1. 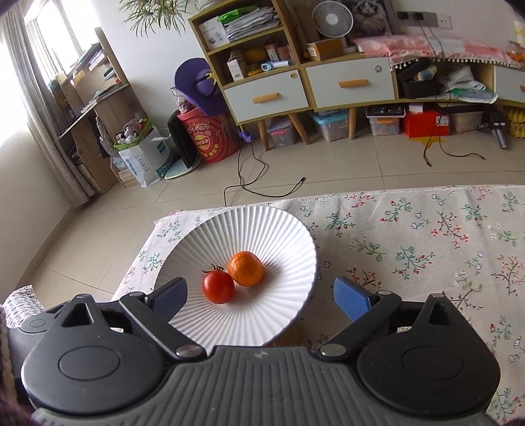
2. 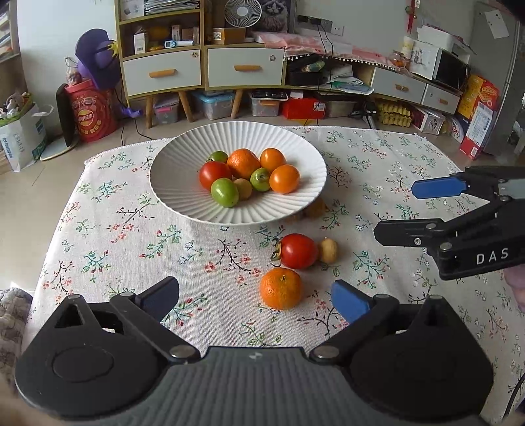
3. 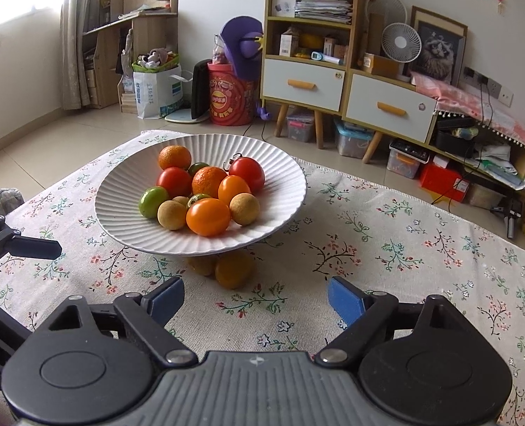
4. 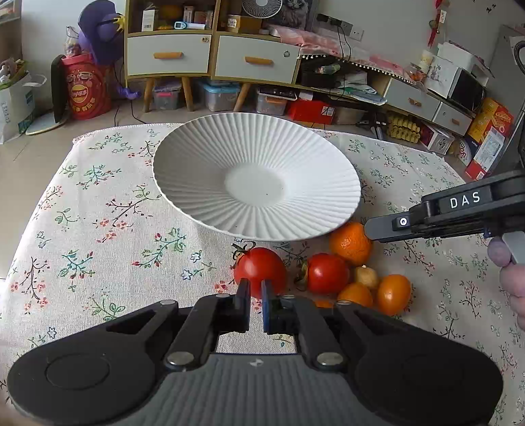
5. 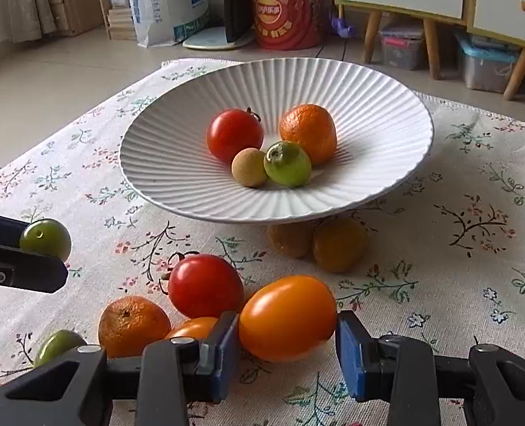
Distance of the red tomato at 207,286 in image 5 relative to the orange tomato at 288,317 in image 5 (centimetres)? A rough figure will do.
About 7 centimetres.
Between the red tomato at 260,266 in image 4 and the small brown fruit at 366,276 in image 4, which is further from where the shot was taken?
The small brown fruit.
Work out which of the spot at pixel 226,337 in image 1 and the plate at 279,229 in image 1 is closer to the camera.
The spot at pixel 226,337 in image 1.
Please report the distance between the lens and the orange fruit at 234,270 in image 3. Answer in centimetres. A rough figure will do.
About 19 centimetres.
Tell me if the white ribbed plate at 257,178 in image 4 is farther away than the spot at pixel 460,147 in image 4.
No.
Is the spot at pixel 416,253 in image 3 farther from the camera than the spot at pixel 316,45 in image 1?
No.
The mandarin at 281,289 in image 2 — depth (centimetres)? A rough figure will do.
About 19 centimetres.
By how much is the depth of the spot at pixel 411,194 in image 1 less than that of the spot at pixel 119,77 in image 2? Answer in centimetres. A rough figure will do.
61 centimetres.
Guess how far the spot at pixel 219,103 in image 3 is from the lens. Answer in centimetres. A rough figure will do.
About 127 centimetres.
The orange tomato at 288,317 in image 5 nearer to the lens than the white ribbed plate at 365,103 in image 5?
Yes.
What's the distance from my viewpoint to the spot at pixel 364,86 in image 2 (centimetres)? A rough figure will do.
About 109 centimetres.
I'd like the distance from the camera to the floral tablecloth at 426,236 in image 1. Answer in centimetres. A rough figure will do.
About 25 centimetres.
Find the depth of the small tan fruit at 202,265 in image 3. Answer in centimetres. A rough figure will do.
About 20 centimetres.
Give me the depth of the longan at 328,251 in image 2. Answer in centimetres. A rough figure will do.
About 22 centimetres.
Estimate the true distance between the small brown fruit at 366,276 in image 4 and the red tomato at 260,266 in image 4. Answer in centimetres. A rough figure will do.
About 9 centimetres.
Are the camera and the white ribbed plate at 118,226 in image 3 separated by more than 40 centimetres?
No.
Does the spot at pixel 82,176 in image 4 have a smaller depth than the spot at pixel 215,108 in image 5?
Yes.
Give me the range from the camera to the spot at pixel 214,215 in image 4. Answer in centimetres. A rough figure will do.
About 20 centimetres.
